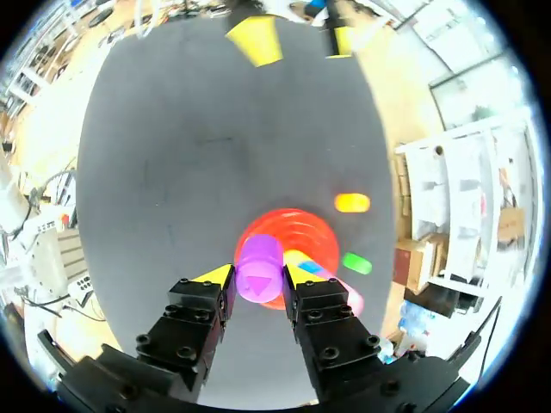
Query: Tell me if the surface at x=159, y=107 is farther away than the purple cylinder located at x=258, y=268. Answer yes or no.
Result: yes
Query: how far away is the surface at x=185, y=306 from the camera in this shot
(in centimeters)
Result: 6.8 centimeters, roughly.
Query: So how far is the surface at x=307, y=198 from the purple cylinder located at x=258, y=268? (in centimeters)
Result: They're about 21.1 centimeters apart.
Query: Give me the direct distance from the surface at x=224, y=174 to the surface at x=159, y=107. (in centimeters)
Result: roughly 17.4 centimeters
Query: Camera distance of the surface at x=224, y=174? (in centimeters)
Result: 27.0 centimeters, roughly.
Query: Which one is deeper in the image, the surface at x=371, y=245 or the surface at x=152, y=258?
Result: The farther one is the surface at x=371, y=245.
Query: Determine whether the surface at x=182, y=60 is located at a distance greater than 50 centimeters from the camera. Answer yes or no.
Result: no
